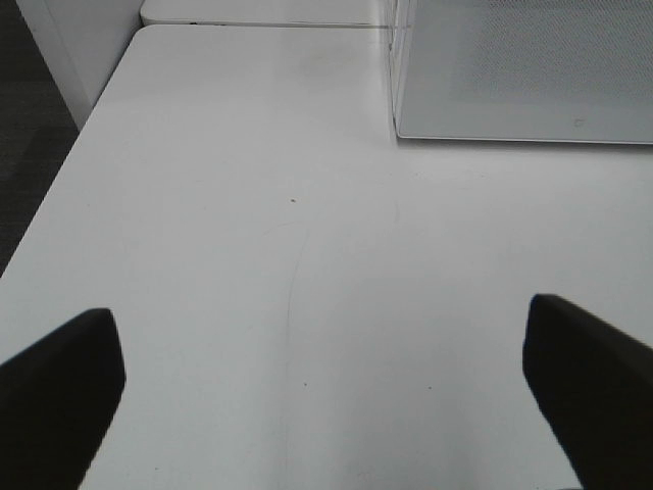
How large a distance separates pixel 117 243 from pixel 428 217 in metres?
0.29

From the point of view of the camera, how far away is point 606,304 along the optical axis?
41.7cm

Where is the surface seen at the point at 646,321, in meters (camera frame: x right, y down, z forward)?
(0.257, 0.079, 0.407)

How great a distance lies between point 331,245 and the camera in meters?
0.46

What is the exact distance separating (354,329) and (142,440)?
172mm

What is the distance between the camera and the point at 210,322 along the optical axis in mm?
411

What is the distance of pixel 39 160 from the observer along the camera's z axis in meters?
1.49

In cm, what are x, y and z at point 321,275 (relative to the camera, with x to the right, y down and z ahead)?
(-0.2, 4.6, 43.9)

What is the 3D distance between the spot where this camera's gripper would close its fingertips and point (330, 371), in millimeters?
274

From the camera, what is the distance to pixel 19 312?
41.8 centimetres

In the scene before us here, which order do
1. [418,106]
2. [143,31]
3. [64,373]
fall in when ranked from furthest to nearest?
[143,31] → [418,106] → [64,373]

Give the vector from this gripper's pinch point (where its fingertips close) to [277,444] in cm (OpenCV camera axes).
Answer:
(-3.3, 12.1, 22.8)

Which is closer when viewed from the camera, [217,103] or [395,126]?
[395,126]

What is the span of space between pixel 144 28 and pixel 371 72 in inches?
13.02

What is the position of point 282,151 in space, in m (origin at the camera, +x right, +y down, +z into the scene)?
(-0.046, -0.077, 0.544)

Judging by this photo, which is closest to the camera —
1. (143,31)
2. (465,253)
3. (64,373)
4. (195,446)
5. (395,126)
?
(64,373)

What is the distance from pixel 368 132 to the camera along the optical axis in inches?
22.20

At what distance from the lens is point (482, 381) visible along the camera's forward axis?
0.38 metres

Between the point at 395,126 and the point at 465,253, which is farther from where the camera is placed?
the point at 395,126

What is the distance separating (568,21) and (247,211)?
0.33m

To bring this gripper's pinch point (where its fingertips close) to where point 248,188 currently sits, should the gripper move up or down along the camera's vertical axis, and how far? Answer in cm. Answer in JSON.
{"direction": "up", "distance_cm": 6.6}

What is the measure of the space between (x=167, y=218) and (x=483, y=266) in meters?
0.29

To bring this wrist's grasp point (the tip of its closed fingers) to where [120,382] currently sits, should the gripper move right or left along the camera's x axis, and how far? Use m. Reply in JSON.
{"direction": "left", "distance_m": 0.049}

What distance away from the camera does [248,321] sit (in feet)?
1.35

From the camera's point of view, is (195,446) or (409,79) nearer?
(195,446)

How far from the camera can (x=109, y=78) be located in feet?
2.10

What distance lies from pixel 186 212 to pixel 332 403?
23.2 centimetres
